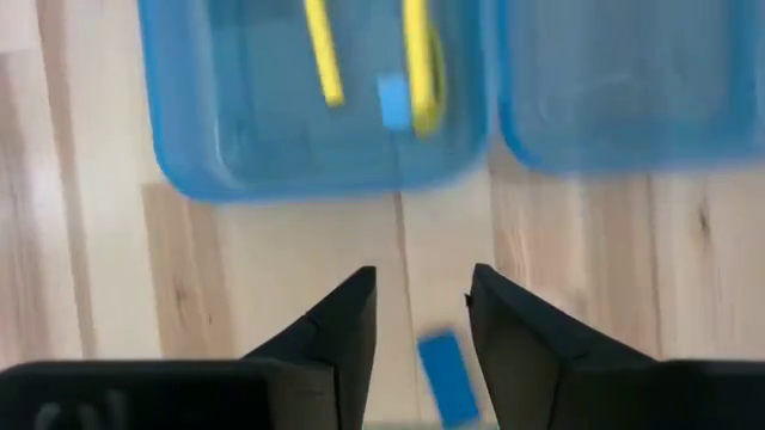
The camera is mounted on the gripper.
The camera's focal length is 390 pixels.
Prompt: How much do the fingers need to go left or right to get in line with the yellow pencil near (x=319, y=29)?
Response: 0.044 meters to the left, roughly.

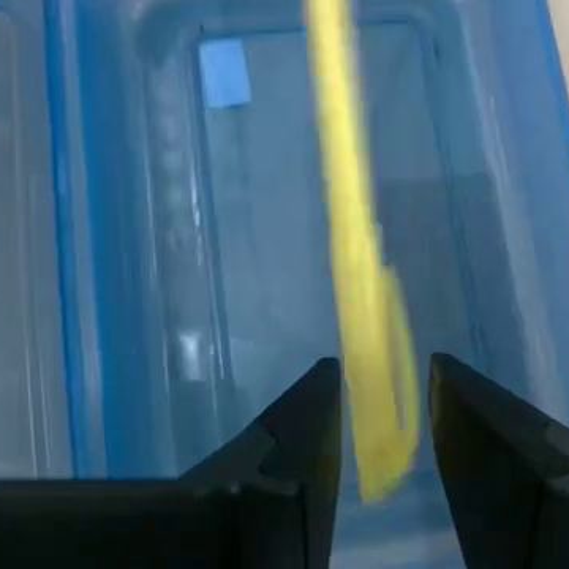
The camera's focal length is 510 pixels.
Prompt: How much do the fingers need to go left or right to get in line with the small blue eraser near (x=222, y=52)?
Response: 0.052 meters to the left, roughly.

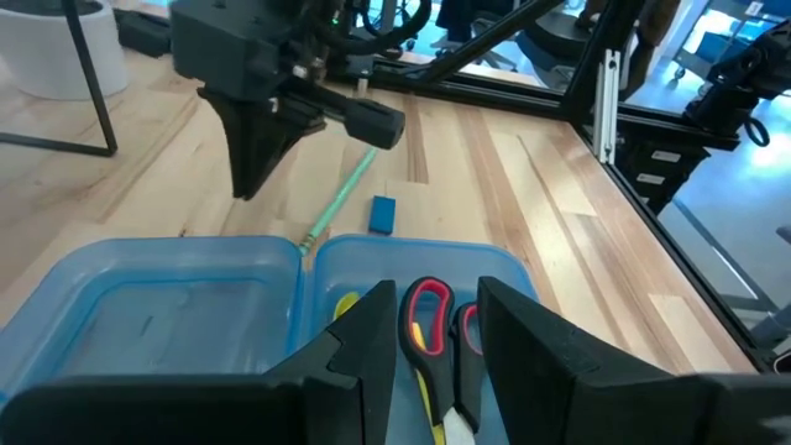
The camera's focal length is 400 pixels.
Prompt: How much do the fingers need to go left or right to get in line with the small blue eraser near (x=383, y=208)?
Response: 0.025 meters to the left, roughly.

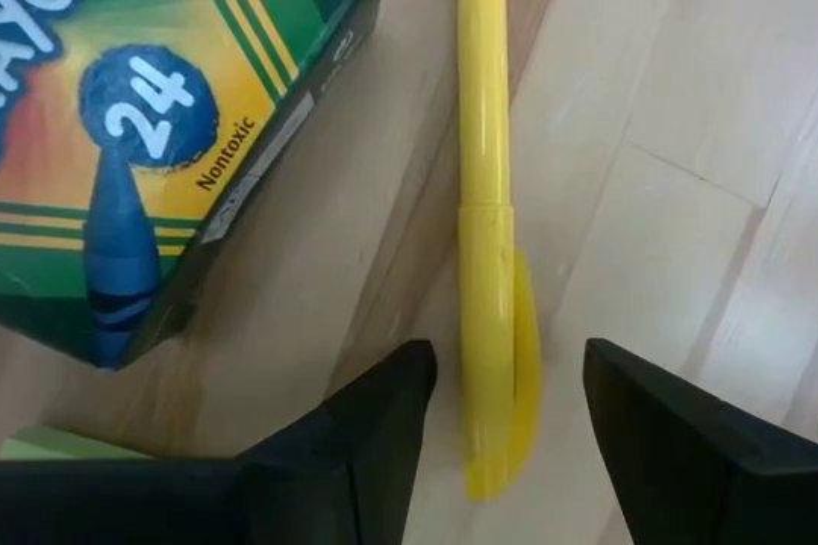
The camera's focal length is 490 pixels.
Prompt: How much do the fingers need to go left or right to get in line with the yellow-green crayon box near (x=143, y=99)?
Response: 0.053 meters to the left, roughly.

